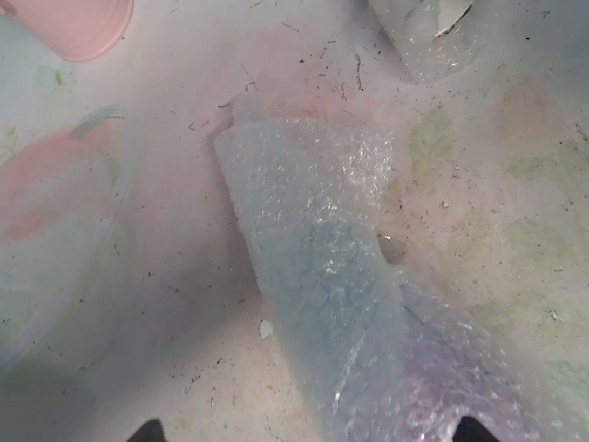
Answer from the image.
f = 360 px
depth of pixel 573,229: 0.219 m
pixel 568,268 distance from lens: 0.216 m
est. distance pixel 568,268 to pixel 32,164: 0.414 m
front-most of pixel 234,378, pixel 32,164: pixel 234,378
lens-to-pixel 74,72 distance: 0.328 m
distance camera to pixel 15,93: 0.340 m
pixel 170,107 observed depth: 0.300 m
